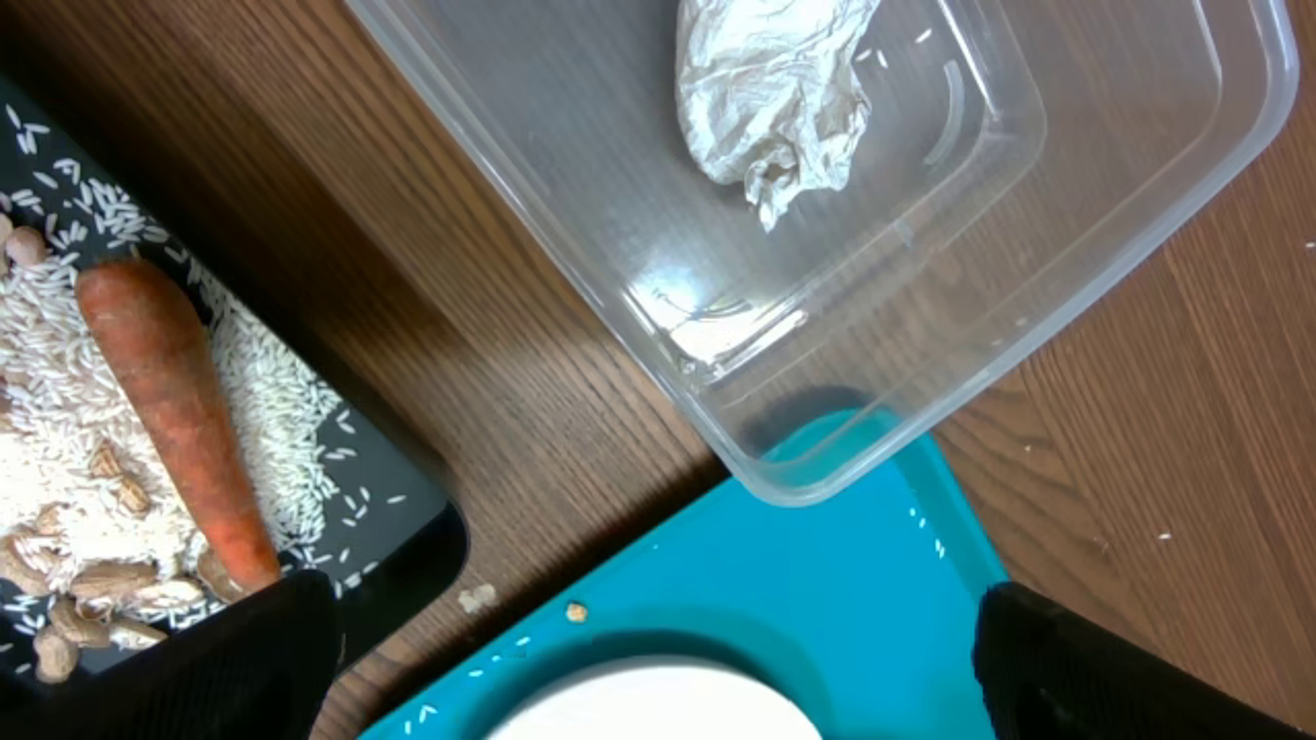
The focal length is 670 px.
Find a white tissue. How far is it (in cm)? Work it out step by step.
Location: (774, 105)
Edges: (679, 115), (866, 115)
Size in pixels = 866 - 679 = 187 px
Physical size ≈ 6.0 cm
Depth = focal length · physical size / size in pixels = 670 · 6.0 / 187 = 21.5 cm
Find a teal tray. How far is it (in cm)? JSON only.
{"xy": [815, 595], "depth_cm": 31.1}
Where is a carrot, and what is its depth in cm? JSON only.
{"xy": [149, 331], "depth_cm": 20.0}
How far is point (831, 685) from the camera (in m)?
0.327
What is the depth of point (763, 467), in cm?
17.5
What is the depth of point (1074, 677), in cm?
7.4
